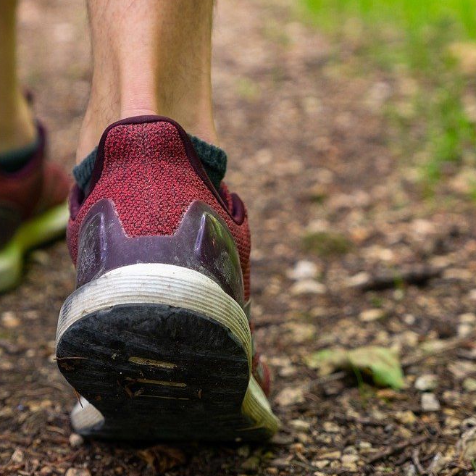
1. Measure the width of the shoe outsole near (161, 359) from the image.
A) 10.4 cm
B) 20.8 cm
A
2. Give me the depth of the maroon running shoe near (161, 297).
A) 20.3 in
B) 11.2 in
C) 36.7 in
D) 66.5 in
A
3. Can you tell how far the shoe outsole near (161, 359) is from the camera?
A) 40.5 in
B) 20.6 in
B
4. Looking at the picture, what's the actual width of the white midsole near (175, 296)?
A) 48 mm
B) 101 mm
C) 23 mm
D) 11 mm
B
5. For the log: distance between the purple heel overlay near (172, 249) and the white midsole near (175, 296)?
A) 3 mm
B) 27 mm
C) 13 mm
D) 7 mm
B
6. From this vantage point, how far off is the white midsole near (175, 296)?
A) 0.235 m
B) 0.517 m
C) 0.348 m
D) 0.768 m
B
